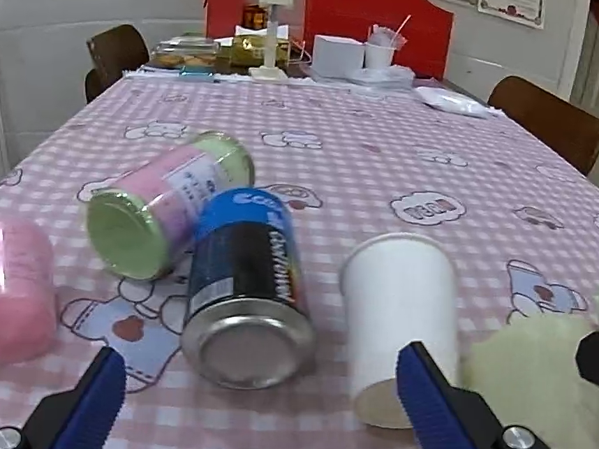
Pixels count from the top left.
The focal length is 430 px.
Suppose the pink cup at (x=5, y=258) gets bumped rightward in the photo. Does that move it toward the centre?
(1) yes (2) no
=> 1
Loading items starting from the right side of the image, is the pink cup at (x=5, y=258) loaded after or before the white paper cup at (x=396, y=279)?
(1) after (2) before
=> 1
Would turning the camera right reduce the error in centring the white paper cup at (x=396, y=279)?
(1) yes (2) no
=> 1
